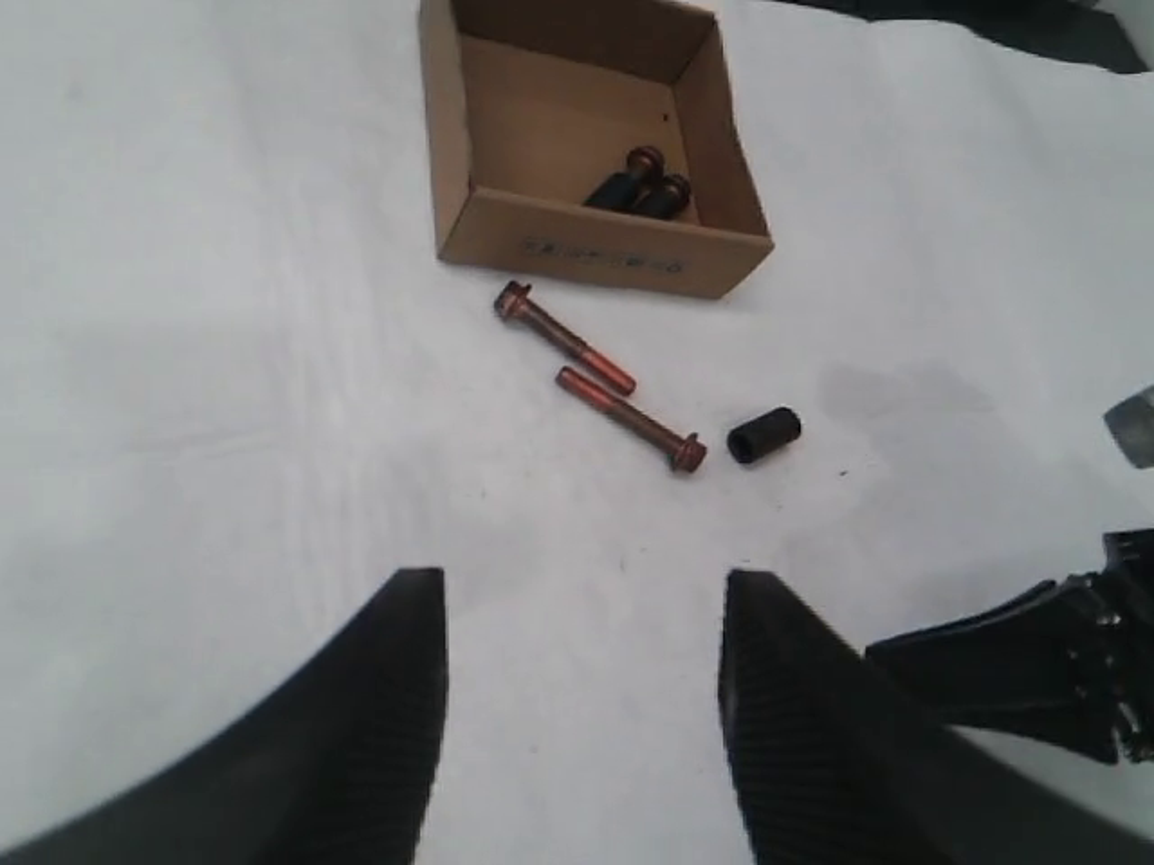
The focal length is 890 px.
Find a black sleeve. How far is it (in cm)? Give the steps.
Location: (761, 435)
Edge pixels: (731, 451), (797, 418)
Apparent size = √((797 - 731)² + (451 - 418)²) = 74 px
Actual size ≈ 3.5 cm
Depth = focal length × actual size / apparent size = 890 × 3.5 / 74 = 42.1 cm
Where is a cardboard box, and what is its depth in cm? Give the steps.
Location: (595, 265)
Edge pixels: (430, 149), (741, 149)
Apparent size = 741 - 430 = 311 px
Actual size ≈ 15.3 cm
Depth = focal length × actual size / apparent size = 890 × 15.3 / 311 = 43.8 cm
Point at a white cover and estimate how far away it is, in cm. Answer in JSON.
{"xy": [219, 361], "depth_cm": 33.7}
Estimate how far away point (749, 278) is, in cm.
47.4
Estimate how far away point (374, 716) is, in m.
0.084
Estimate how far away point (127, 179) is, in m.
0.353
